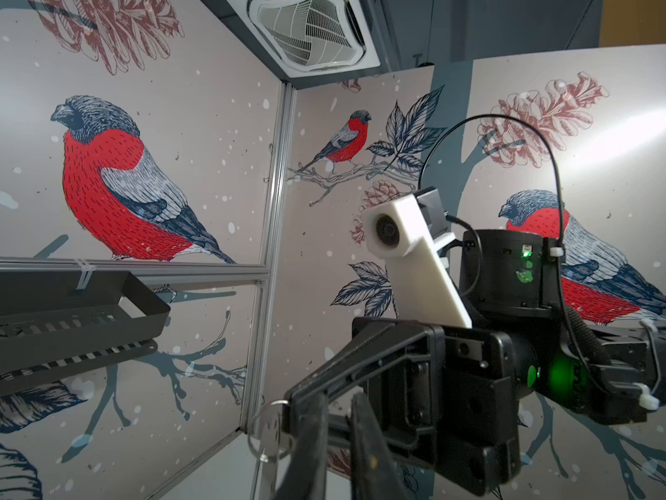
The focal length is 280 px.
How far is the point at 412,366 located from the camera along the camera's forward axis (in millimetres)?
150

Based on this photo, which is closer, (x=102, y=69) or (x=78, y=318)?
(x=78, y=318)

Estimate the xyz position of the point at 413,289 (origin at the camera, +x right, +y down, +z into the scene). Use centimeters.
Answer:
(5.3, 2.4, 18.3)

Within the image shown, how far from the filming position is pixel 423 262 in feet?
0.560

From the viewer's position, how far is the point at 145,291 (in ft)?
1.417

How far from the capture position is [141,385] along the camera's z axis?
0.556 metres

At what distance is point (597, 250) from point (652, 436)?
329 mm

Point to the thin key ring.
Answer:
[272,428]

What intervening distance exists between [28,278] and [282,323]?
55.4 cm

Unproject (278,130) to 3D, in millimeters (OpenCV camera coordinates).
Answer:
(-163, -336, 841)

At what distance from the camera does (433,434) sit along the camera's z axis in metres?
0.144

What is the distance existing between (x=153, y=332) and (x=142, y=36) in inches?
18.80

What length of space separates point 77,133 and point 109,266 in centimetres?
19.4

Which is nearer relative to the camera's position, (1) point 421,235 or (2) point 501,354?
(2) point 501,354

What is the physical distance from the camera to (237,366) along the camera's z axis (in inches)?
31.25

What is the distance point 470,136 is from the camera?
0.631 metres

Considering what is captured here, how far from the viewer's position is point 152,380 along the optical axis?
57.5 cm

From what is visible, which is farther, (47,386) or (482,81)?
(482,81)
